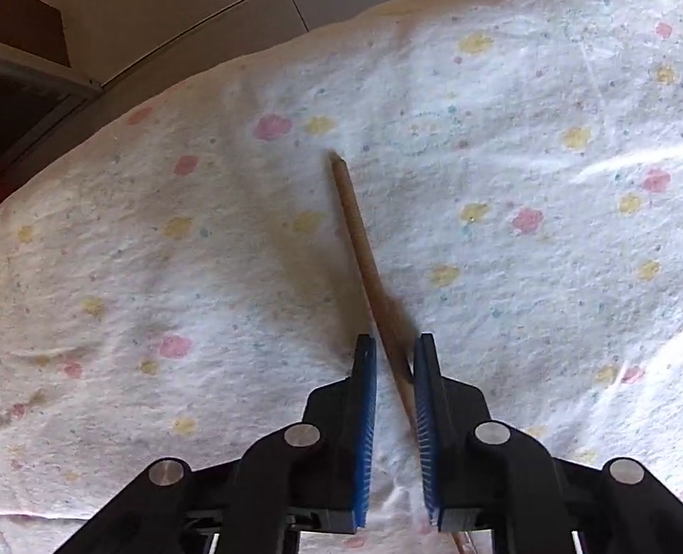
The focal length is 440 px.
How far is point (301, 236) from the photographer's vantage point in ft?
0.29

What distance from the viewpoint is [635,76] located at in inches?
2.88

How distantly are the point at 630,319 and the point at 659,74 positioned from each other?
58mm

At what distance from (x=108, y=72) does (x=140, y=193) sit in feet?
3.23

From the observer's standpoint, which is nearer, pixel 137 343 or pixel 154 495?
pixel 154 495

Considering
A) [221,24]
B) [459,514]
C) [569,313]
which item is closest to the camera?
[459,514]

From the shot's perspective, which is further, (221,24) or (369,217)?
(221,24)

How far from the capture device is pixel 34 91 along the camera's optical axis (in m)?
0.66

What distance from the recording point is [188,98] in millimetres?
85

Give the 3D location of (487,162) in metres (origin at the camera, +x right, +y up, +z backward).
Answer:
(0.029, 0.023, -0.081)

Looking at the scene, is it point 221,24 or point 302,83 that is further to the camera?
point 221,24

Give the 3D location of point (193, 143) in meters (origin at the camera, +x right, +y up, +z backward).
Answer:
(-0.032, 0.028, -0.086)

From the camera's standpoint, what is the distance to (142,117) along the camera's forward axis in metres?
0.09

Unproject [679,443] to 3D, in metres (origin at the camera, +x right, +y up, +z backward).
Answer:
(0.093, -0.049, -0.089)

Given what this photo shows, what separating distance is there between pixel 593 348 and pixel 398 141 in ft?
0.21

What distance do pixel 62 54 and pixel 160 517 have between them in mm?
1164

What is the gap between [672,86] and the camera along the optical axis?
72 millimetres

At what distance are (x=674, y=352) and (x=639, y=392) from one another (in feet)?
0.04

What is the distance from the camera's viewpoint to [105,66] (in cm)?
81.5

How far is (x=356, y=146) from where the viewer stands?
8.4cm

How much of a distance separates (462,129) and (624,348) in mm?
63

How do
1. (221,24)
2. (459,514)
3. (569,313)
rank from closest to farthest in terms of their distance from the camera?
(459,514) → (569,313) → (221,24)

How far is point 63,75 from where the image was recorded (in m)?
0.70
